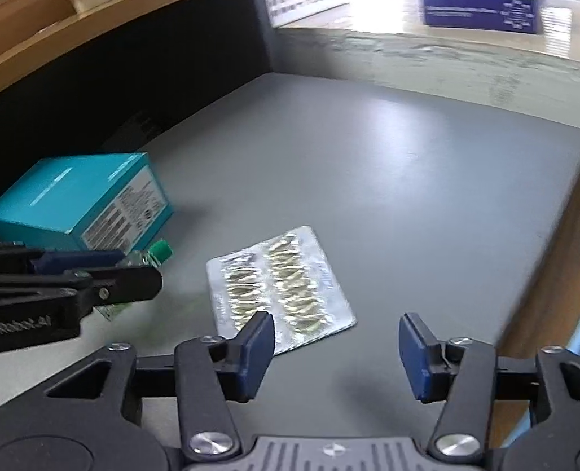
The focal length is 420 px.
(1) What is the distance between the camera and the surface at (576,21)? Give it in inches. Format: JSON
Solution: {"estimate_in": 14.2}
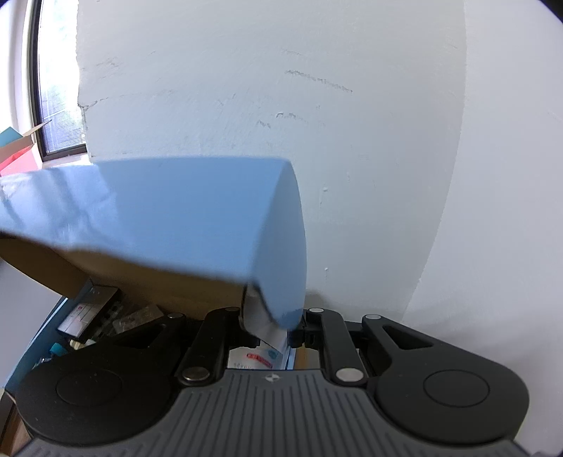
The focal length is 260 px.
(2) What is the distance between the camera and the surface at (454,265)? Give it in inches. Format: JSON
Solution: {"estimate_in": 12.1}
